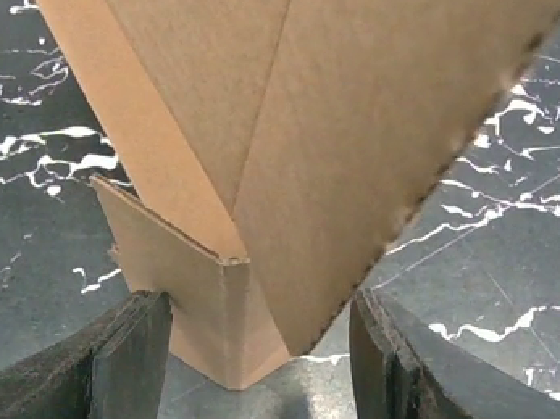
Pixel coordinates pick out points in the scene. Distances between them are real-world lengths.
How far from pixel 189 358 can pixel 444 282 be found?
10.0 cm

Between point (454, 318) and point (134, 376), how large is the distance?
0.471 feet

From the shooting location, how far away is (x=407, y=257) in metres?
0.24

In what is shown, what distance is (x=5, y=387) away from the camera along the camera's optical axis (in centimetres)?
8.9

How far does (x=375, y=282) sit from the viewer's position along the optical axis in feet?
0.78

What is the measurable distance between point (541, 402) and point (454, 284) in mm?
163

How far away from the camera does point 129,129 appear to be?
24.3 cm

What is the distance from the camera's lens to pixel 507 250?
247 mm

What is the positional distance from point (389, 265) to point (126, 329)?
13.9 cm

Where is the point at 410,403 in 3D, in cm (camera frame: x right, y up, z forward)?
(2.0, -2.9, 9.4)

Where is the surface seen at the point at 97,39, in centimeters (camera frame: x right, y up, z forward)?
(-7.5, 7.0, 26.5)

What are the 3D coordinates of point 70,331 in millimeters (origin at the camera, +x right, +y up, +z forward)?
(-74, -43, 223)

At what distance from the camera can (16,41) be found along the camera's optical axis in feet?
0.89

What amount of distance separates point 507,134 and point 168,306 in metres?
0.17

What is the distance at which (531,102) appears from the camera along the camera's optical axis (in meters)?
0.28

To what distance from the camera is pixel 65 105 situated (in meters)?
0.26

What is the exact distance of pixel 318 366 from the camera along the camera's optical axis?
0.22 metres
